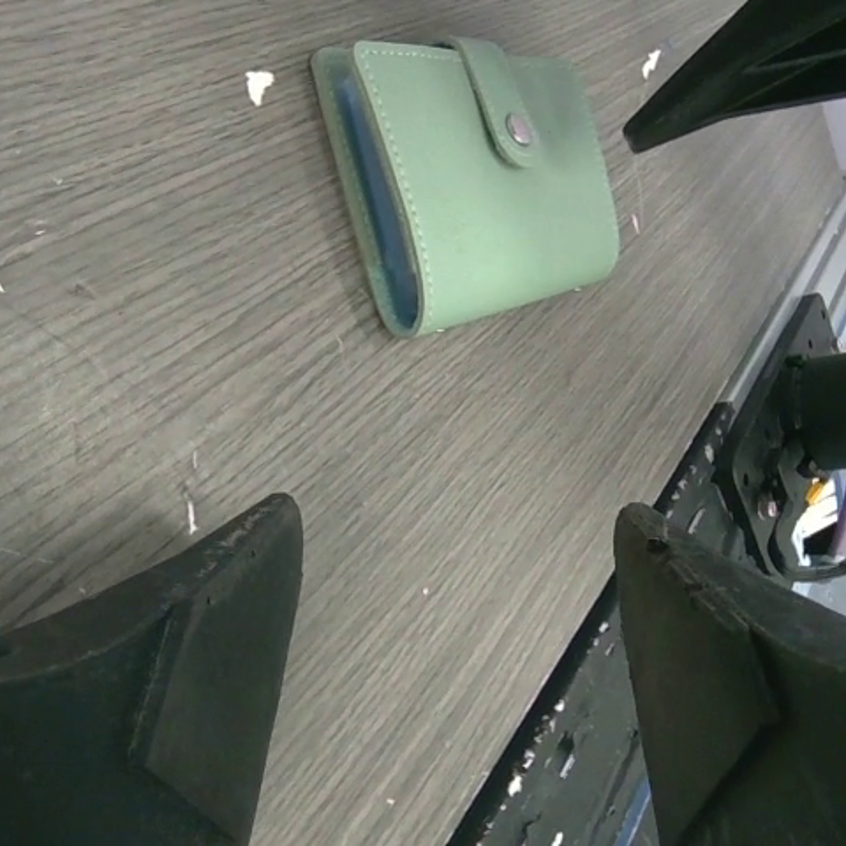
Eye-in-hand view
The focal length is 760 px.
the sage-green card holder distance to camera (cm): 20.8
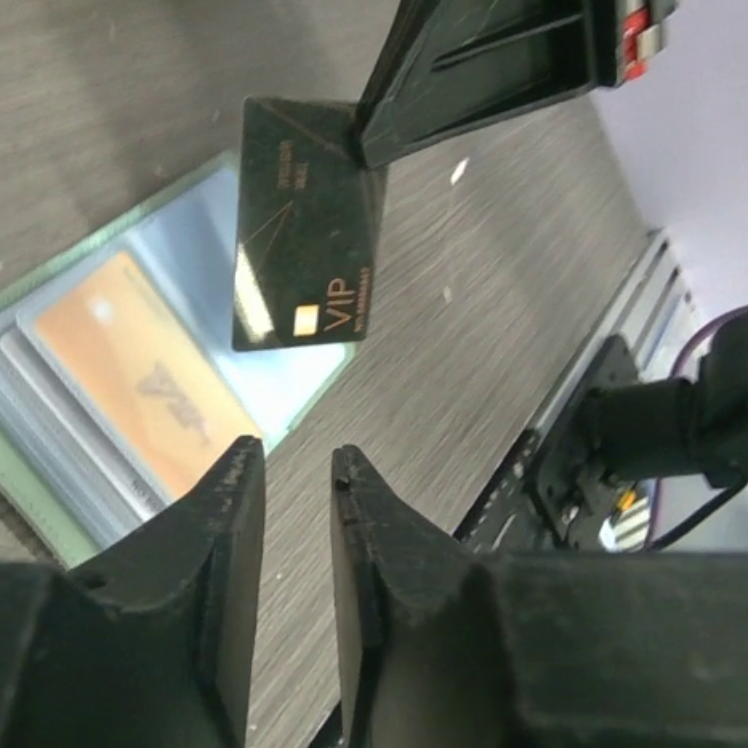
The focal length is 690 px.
the black VIP credit card distance to camera (cm): 22.8
